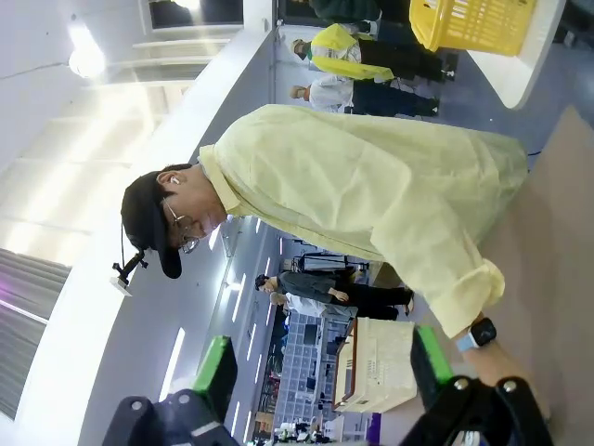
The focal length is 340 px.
The distant basket at [380, 367] appears at a camera distance of 0.92 m.
The camera is separated from the surface at [184, 138] by 2.90 m.
The 3D distance between the surface at [272, 62] and the distant basket at [380, 367] comes to 4.77 m.
The distance from the surface at [264, 388] to the surface at [184, 138] is 5.14 m.
The depth of the surface at [58, 133] is 3.43 m.
The surface at [272, 62] lies at roughly 4.62 m from the camera.
From the lens, the surface at [264, 388] is about 6.13 m away.
From the look of it, the surface at [486, 242] is 0.65 m from the camera.
